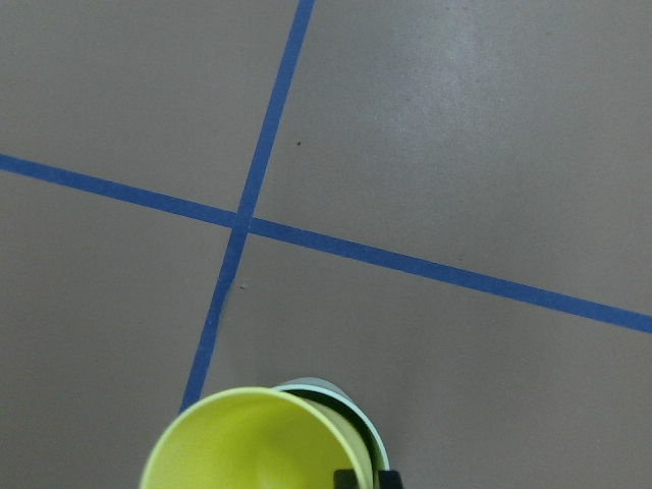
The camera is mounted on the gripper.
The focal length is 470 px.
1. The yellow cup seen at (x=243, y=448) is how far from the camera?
Roughly 0.196 m from the viewpoint.
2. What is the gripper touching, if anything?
Apparently the rim of a yellow cup
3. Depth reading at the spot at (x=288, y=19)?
It's 0.307 m away.
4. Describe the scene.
A plain grey surface is crossed by two blue lines that meet at an intersection. At the bottom edge, a yellow cup is seen from above, with a pale green rounded object partly hidden behind it. Small dark gripper tips are visible at the cup's rim.
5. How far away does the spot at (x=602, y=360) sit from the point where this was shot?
Approximately 0.277 m.
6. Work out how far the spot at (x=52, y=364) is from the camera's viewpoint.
0.285 m or so.
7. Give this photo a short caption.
Yellow cup over a grey surface with crossed blue lines
